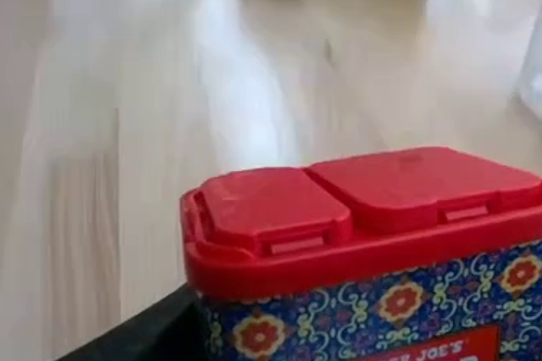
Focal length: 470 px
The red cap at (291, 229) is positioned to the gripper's left.
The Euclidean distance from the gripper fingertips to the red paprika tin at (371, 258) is 39 mm.
